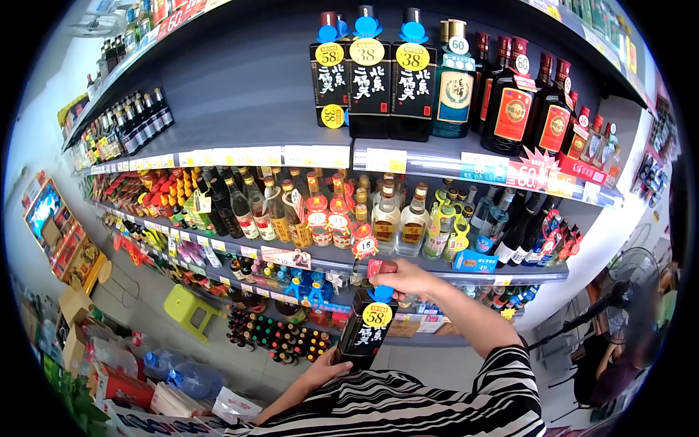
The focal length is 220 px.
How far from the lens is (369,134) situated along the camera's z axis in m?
0.41

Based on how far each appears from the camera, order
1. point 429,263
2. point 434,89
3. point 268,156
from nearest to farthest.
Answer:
point 434,89 < point 268,156 < point 429,263

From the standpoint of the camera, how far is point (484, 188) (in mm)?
591

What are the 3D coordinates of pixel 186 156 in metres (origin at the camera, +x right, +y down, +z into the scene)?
(-0.423, -0.147, 0.468)

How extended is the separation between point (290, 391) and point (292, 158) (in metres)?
0.50

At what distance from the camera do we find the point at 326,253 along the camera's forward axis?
730 millimetres

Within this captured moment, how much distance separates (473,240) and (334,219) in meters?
0.47

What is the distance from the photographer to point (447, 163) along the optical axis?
0.37 metres

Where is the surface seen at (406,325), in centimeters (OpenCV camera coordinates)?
(31.3, 59.5, 103.3)

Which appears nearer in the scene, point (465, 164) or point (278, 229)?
point (465, 164)

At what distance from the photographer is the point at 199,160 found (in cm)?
46.8

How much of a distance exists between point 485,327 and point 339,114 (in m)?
0.50

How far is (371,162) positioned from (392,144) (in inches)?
2.17

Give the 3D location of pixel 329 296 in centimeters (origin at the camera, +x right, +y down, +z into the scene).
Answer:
(-7.4, 37.0, 92.8)

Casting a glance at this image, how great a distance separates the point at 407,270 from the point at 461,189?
363 mm

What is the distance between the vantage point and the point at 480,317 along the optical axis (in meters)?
0.30

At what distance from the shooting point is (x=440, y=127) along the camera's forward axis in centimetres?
41.5

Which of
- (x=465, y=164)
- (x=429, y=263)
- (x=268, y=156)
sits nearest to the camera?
(x=465, y=164)

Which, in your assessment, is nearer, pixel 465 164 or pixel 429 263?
pixel 465 164

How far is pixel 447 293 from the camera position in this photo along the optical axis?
0.34m

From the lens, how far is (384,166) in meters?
0.40

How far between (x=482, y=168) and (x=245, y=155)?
0.49 metres
